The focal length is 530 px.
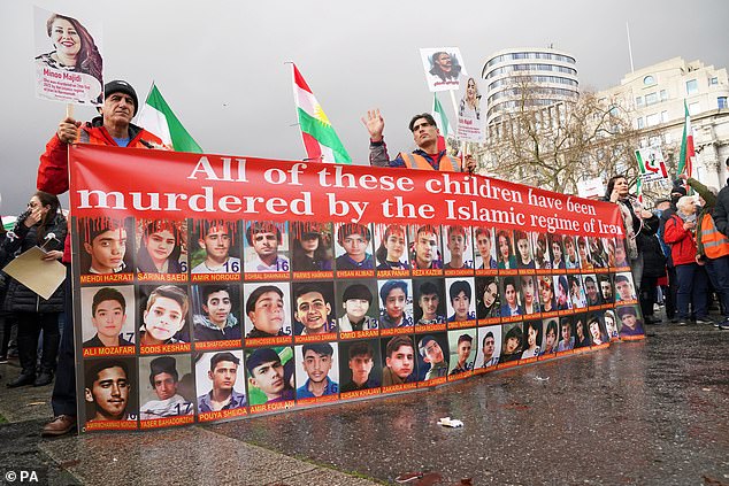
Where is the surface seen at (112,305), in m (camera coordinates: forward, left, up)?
(3.17, 1.51, -0.37)

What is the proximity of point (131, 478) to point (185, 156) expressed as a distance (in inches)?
78.0

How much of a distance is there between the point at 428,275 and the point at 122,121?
8.17 ft

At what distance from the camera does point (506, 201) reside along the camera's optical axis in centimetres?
493

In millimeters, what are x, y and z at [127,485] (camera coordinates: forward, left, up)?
(2262, 1013, -1035)

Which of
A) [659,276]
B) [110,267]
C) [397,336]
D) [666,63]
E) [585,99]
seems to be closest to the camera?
[110,267]

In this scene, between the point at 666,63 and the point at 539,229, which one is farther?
the point at 666,63

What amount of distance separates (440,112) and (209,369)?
8249 mm

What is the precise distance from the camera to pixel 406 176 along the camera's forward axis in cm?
421

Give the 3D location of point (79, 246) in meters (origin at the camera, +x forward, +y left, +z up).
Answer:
(3.18, 1.71, -0.02)

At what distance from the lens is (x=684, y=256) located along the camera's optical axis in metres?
7.79

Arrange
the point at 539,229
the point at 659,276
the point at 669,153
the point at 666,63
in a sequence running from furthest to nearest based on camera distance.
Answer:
the point at 666,63, the point at 669,153, the point at 659,276, the point at 539,229

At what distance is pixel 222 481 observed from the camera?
7.39ft

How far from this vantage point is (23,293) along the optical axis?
577cm

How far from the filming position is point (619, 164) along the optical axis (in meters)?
39.1

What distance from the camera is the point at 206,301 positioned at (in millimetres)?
3369

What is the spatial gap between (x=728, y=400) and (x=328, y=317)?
2523 millimetres

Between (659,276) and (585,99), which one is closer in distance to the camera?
(659,276)

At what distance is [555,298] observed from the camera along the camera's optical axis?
525 centimetres

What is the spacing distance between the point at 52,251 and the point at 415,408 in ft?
12.3

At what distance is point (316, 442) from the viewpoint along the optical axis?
9.13 feet

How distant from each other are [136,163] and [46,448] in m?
1.71

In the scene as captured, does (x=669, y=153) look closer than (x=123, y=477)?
No
